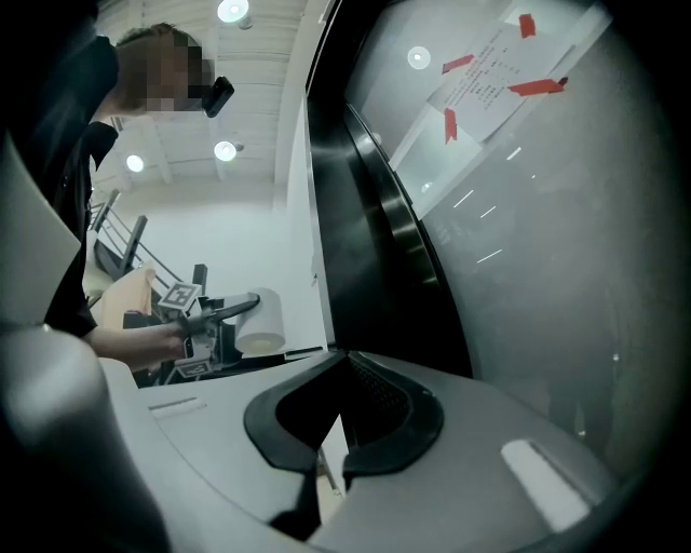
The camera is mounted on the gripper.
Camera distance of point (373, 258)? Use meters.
0.396 meters

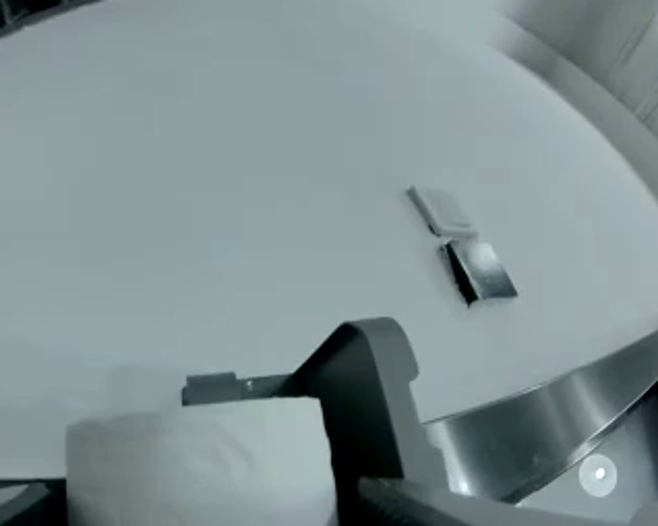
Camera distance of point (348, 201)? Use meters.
0.416 meters

